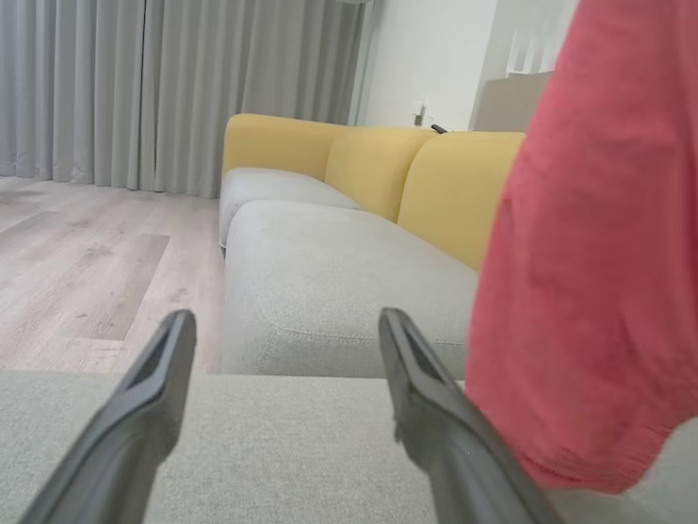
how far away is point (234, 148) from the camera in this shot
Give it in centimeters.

It's 288.4 cm away.

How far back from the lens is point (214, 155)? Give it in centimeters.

About 345.2 cm from the camera.

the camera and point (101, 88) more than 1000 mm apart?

Yes.

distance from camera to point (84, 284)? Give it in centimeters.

Approximately 145.0 cm.

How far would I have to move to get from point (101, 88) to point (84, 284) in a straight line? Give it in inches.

I'd say 90.2 in.

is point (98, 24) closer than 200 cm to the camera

No.

